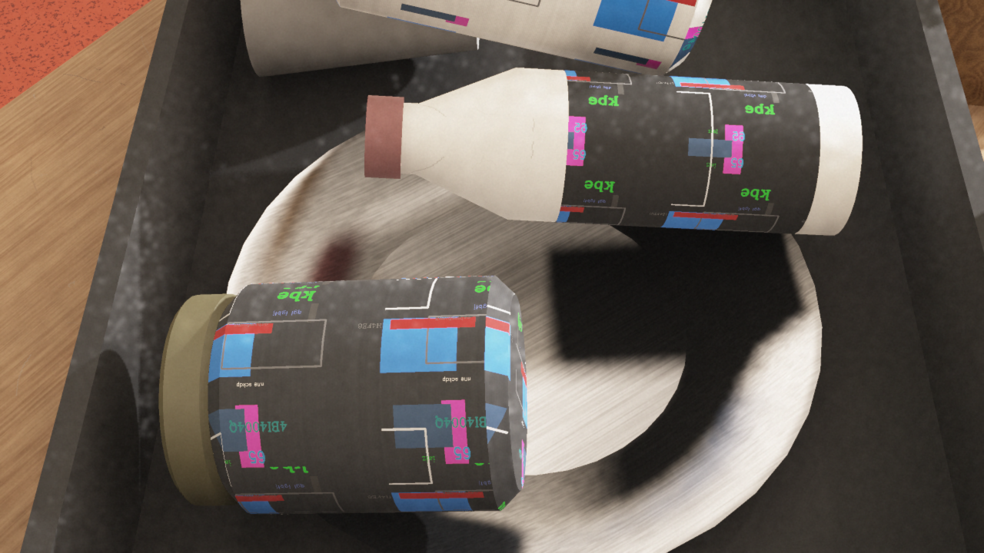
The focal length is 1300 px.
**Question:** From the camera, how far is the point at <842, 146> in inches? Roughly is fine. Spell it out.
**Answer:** Eighteen inches

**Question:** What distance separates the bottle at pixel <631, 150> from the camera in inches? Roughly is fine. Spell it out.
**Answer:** Eighteen inches

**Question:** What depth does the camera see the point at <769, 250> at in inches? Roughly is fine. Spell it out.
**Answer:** Twenty inches

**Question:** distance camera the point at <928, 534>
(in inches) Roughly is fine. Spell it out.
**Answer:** Eighteen inches

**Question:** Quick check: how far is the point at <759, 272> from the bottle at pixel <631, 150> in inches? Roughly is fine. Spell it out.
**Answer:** Three inches

